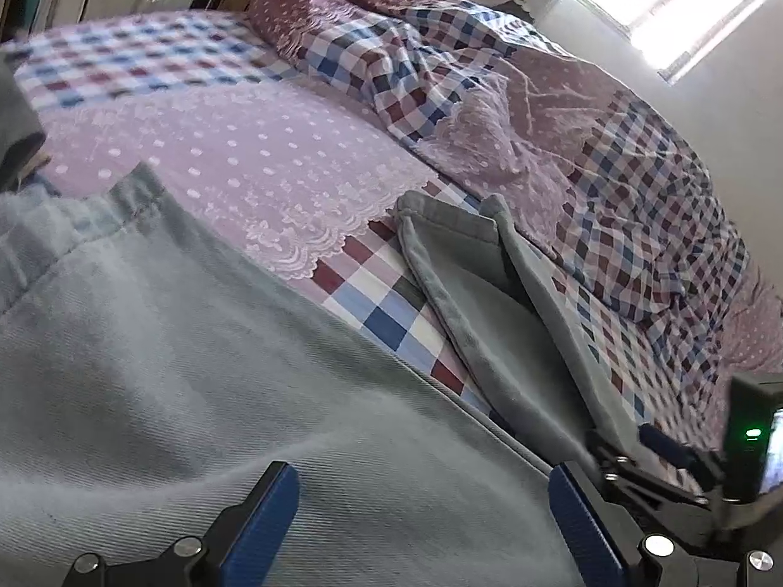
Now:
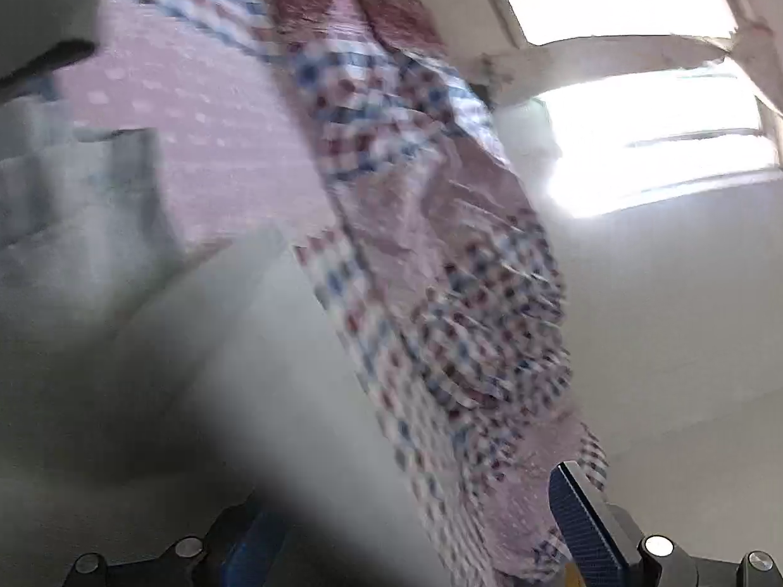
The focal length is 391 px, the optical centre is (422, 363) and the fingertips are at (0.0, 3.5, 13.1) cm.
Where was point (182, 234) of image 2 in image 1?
[240, 235]
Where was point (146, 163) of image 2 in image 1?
[151, 190]
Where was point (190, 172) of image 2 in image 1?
[235, 186]
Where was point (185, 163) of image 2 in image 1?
[227, 181]
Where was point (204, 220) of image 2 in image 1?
[265, 217]
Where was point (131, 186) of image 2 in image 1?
[146, 213]
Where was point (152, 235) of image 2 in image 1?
[186, 243]
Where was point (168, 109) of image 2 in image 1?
[192, 150]
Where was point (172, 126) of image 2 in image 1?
[202, 160]
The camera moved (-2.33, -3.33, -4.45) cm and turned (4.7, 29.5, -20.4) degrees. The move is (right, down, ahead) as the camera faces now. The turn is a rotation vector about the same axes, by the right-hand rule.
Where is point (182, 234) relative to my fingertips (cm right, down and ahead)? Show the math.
Same point in image 1: (240, 235)
Lens distortion: too large to triangulate
Depth ≈ 18.0 cm
Right of the camera ≈ -13.4 cm
Down from the camera ≈ -7.2 cm
From the fingertips = (right, down, depth) − fingertips = (-13.4, -7.2, 18.0) − (0.0, 3.5, 13.1) = (-13.4, -10.7, 4.9) cm
If I closed now, would that point be between the fingertips? no
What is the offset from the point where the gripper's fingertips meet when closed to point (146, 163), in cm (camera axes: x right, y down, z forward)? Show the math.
Same point in image 1: (151, 190)
Lens distortion: significant, but it mostly cancels in the depth
With the camera's turn undone = (151, 190) rotated by (-4.7, -29.5, 20.4) degrees = (-160, -61)
Disparity in x = -160 − 146 = -306 px
Pixels from centre = -160 − 422 = -582 px
Depth = (focal length × move right − pixels from centre × move ahead) ÷ disparity = (391 × (-2.33) − (-582) × (-4.45)) ÷ (-306) = (-911.03 − 2589.9) ÷ (-306) = -3500.93 ÷ (-306) = 11.4 cm
Right of the camera ≈ -11.3 cm
Down from the camera ≈ -8.2 cm
From the fingertips = (right, down, depth) − fingertips = (-11.3, -8.2, 11.4) − (0.0, 3.5, 13.1) = (-11.3, -11.7, -1.7) cm
If I closed now, would that point be between the fingertips? no
